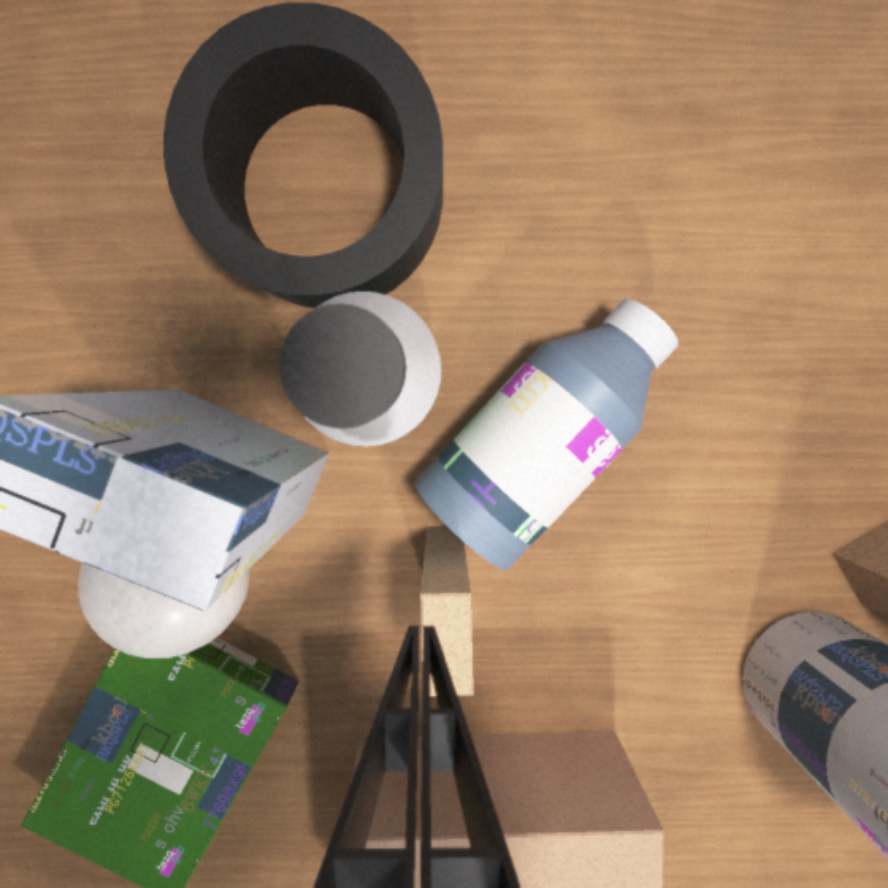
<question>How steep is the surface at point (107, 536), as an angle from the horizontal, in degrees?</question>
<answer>0 deg</answer>
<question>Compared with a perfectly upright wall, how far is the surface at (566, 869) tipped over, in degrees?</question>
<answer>90 deg</answer>
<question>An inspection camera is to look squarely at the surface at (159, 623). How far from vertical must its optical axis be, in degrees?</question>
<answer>23 deg</answer>
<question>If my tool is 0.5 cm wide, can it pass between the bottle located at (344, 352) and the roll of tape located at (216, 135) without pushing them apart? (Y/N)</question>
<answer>Y</answer>
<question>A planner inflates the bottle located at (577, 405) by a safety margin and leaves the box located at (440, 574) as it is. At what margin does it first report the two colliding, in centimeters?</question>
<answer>0.5 cm</answer>
